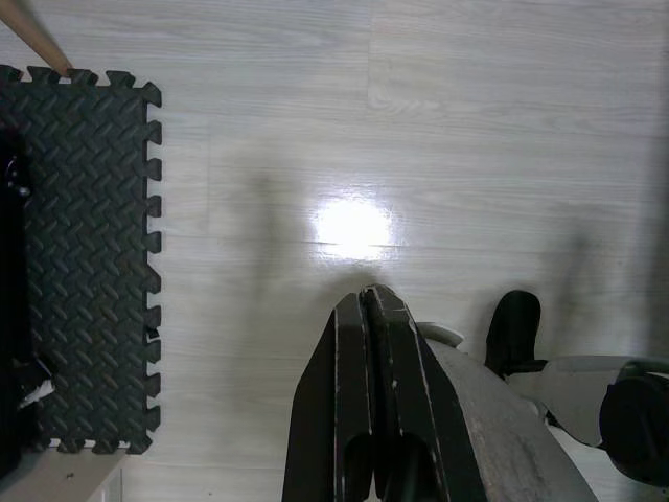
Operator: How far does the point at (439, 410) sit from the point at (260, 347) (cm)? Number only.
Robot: 65.5
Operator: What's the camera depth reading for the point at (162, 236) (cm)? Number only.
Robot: 66.7
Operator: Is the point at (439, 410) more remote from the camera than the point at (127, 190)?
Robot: No.
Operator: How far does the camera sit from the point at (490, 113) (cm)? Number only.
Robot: 66.5
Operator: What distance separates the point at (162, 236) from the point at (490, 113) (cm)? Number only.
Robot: 54.9
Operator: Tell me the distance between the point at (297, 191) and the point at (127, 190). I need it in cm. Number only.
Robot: 26.2
